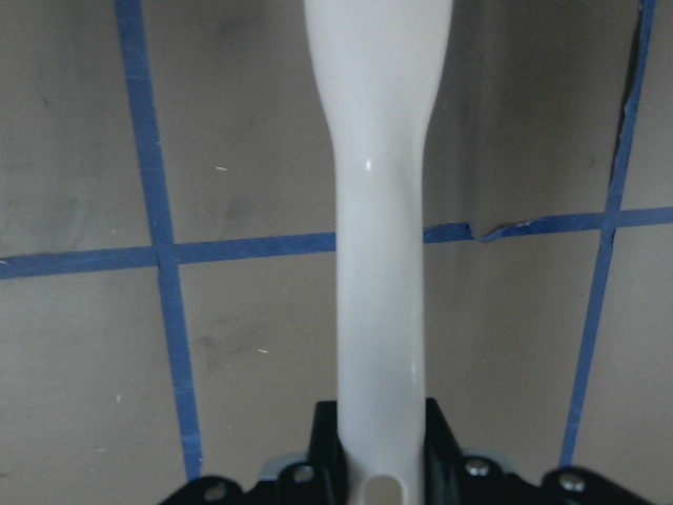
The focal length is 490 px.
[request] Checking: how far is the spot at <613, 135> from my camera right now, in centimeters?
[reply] Approximately 25.0 centimeters.
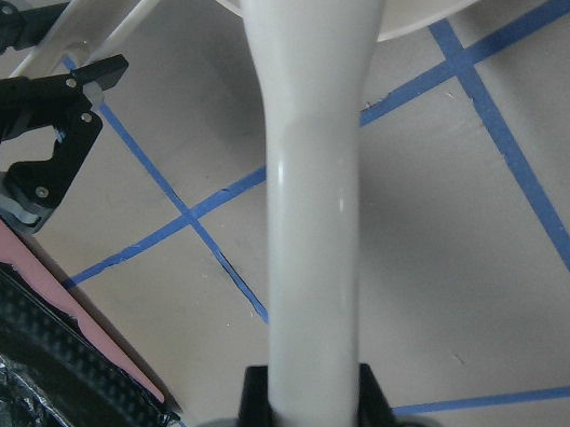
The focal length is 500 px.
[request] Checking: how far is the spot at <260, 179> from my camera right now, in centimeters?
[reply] Approximately 36.2 centimeters.
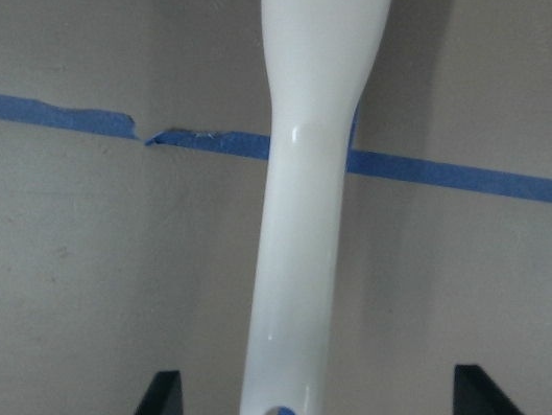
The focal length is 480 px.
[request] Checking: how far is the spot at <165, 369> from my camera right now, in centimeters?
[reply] Approximately 22.6 centimeters.
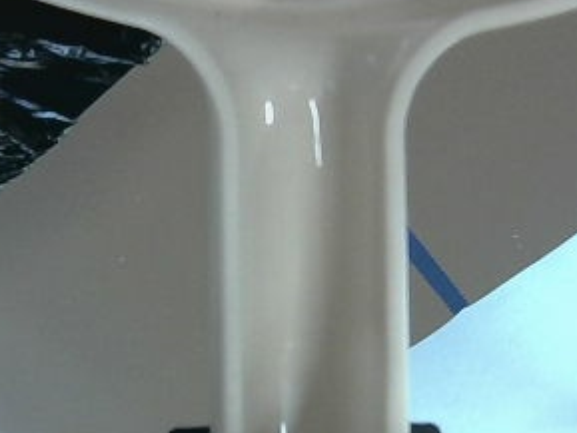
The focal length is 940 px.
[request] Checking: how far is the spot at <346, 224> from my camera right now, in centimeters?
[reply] Approximately 14.6 centimeters.
